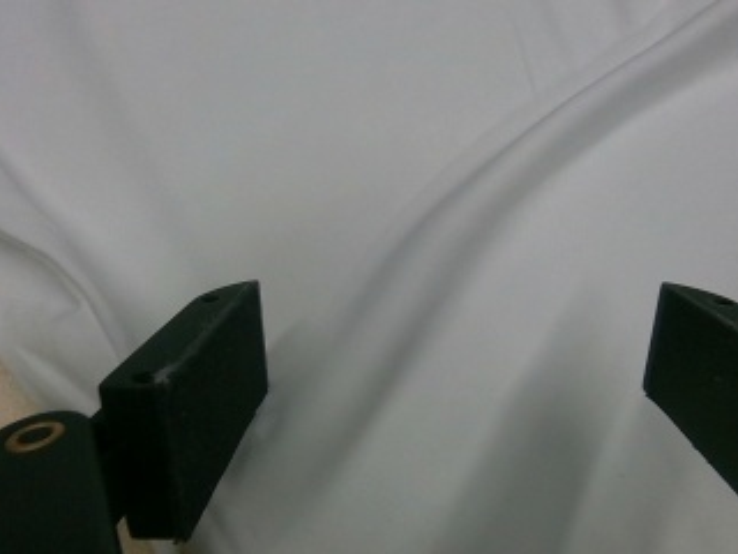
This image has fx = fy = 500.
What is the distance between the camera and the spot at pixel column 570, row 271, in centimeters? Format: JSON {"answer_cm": 13.0}
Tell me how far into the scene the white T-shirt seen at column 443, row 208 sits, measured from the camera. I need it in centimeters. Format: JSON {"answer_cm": 13.4}
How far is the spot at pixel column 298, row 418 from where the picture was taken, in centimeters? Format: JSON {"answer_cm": 10.4}
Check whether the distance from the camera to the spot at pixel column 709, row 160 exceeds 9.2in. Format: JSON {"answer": false}
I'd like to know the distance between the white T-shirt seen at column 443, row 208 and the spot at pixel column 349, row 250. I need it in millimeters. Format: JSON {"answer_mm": 29}
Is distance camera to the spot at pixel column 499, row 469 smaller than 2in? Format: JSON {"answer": false}
